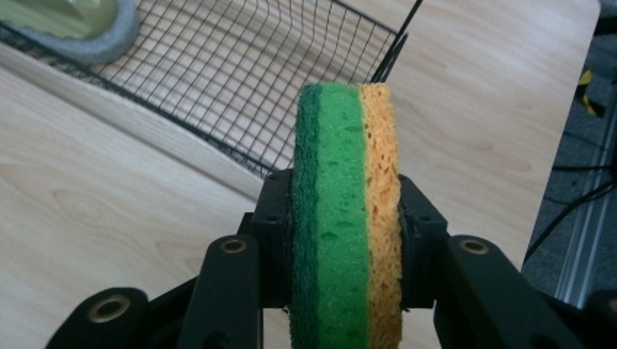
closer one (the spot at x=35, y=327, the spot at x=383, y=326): spot at x=383, y=326
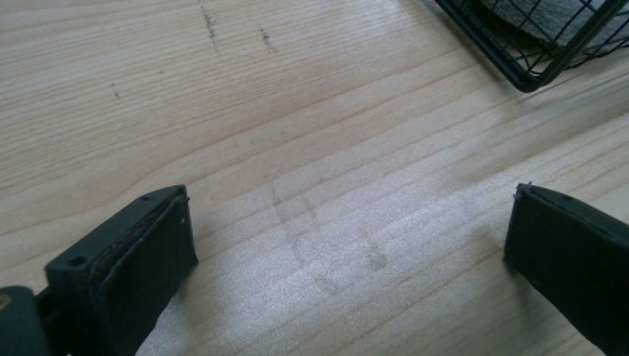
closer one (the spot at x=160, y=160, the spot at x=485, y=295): spot at x=485, y=295
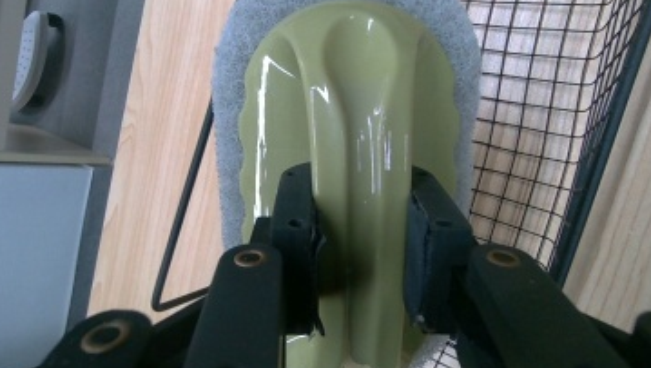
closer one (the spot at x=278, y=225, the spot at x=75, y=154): spot at x=278, y=225
